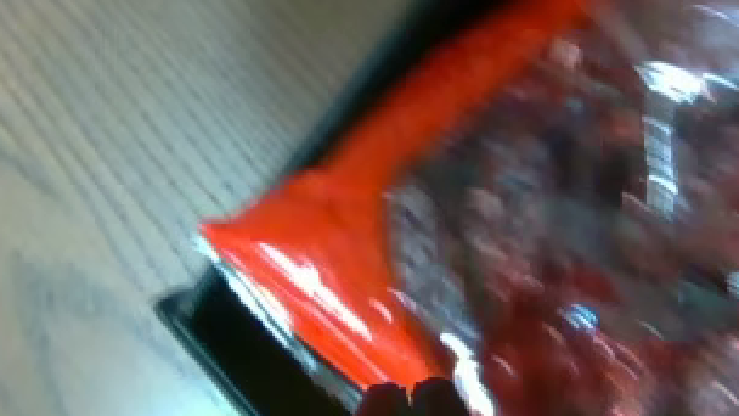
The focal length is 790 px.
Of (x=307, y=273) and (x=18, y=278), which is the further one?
(x=18, y=278)

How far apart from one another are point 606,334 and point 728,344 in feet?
0.050

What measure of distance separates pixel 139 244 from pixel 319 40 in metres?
0.089

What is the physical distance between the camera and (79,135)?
0.828 ft

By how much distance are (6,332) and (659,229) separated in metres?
0.244

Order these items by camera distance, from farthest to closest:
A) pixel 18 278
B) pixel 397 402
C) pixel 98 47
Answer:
pixel 18 278 > pixel 98 47 > pixel 397 402

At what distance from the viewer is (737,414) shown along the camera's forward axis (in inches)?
3.99

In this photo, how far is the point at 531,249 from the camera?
10.8cm

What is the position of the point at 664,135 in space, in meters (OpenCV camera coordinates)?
(0.039, -0.010, 0.103)

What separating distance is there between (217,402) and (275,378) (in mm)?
115

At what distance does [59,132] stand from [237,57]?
74mm

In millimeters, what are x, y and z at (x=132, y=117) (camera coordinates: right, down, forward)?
(-72, -28, 242)

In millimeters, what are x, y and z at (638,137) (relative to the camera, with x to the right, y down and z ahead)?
(36, -9, 104)

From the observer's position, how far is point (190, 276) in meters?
0.240

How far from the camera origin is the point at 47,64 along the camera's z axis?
0.255 meters

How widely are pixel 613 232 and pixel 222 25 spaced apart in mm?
149

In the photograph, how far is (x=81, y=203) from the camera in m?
0.256

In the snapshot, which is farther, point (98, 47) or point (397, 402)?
point (98, 47)

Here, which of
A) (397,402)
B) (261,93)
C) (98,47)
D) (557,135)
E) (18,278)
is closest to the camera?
(397,402)

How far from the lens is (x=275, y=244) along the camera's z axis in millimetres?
115

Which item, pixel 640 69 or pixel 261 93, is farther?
pixel 261 93

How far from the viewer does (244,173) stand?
0.226 meters

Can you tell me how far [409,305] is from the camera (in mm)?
110
